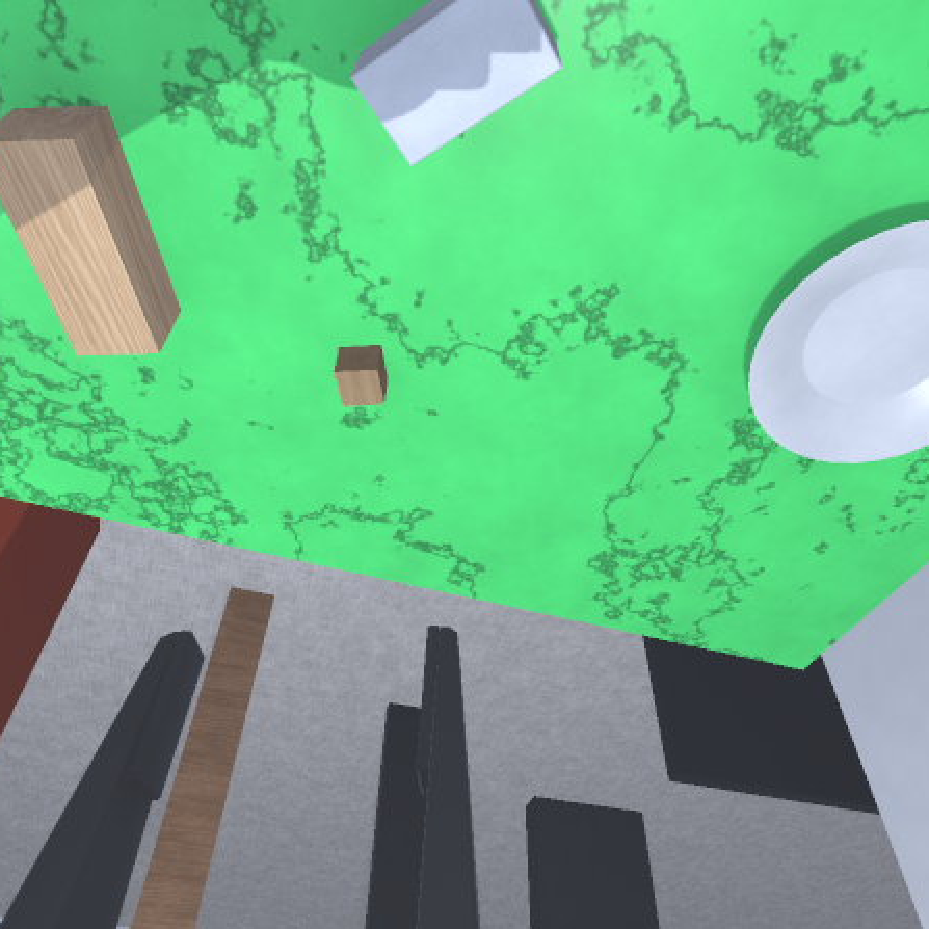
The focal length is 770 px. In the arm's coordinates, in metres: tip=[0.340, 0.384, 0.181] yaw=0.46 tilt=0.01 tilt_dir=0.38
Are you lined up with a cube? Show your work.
Cube: pixel (360, 375)
Where the gripper would land: (412, 105)
Offset right in the image ≈ -0.046 m
Offset up in the image ≈ -0.148 m
Image right, in the arm's axes = (cos(yaw), sin(yaw)) = (cos(0.46), sin(0.46)) = (0.896, 0.444)
Image up, in the arm's axes = (-sin(yaw), cos(yaw)) = (-0.444, 0.896)
Move = offset right × image right + offset up × image up = -0.046 × (0.896, 0.444) + (-0.148) × (-0.444, 0.896) = (0.024, -0.153) m
Target = tip + move = (0.340, 0.384) + (0.024, -0.153) = (0.364, 0.231) m
Distance to move = √(0.024² + (-0.153)²) = 0.155 m
Lined up (within 0.02 m)? 0.155 ≥ 0.02, so no
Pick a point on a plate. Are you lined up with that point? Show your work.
Plate: pixel (900, 339)
Where the gripper would land: (412, 105)
Offset right in the image ≈ 0.274 m
Offset up in the image ≈ -0.147 m
Image right, in the arm's axes = (cos(yaw), sin(yaw)) = (cos(0.46), sin(0.46)) = (0.896, 0.444)
Image up, in the arm's axes = (-sin(yaw), cos(yaw)) = (-0.444, 0.896)
Move = offset right × image right + offset up × image up = 0.274 × (0.896, 0.444) + (-0.147) × (-0.444, 0.896) = (0.311, -0.010) m
Target = tip + move = (0.340, 0.384) + (0.311, -0.010) = (0.651, 0.374) m
Distance to move = √(0.311² + (-0.010)²) = 0.311 m
Lined up (within 0.02 m)? 0.311 ≥ 0.02, so no
